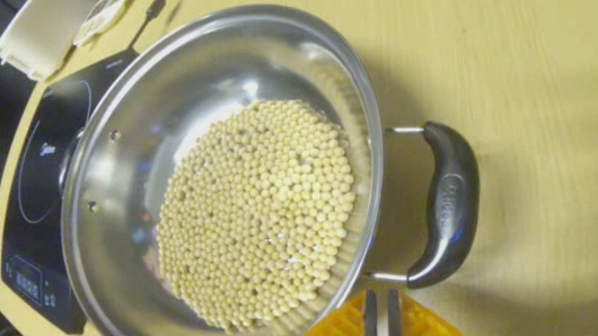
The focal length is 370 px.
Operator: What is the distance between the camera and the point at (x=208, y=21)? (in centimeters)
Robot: 25.1cm
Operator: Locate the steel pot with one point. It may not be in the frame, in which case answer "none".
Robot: (x=151, y=112)
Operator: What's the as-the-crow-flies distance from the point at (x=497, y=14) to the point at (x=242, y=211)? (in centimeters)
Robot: 27.1cm
